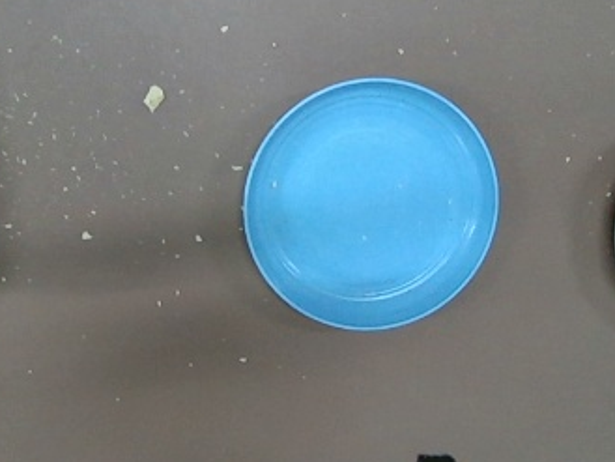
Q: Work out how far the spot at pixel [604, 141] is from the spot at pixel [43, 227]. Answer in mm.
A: 457
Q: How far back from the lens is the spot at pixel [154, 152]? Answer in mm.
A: 561
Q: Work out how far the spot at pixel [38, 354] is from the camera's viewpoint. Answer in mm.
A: 586
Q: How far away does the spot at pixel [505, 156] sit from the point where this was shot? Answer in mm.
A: 596
